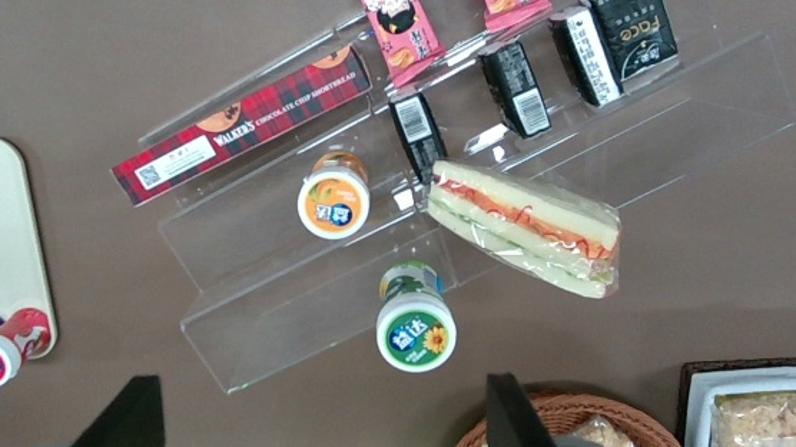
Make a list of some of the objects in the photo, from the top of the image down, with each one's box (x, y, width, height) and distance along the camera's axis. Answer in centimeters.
- small black box: [480, 42, 71, 96]; 41.9 cm
- red plaid box: [112, 47, 259, 158]; 45.8 cm
- wrapped sandwich: [428, 160, 192, 138]; 35.2 cm
- white round object: [298, 168, 73, 71]; 42.2 cm
- white round object: [377, 292, 80, 80]; 37.9 cm

